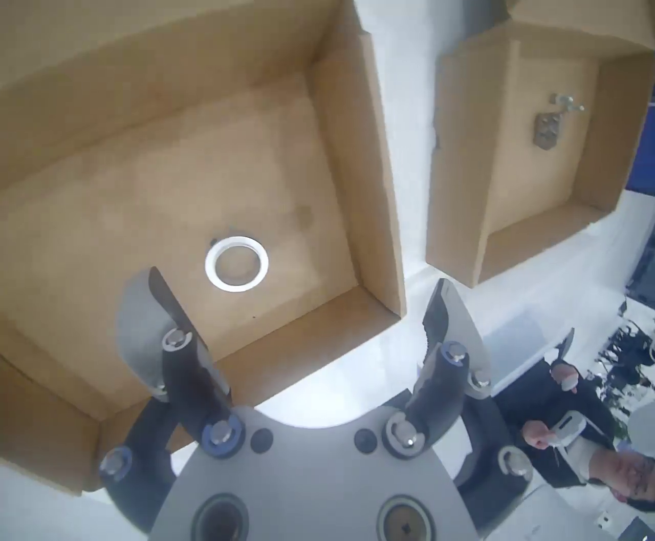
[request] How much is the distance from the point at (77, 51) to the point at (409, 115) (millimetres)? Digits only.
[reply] 226
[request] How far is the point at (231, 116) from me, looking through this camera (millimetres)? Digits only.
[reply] 162
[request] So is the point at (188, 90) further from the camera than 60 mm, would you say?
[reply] Yes.
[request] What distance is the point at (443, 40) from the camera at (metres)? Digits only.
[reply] 0.19
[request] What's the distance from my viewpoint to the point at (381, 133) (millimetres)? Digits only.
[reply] 140
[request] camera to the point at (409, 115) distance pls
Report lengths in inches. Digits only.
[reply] 8
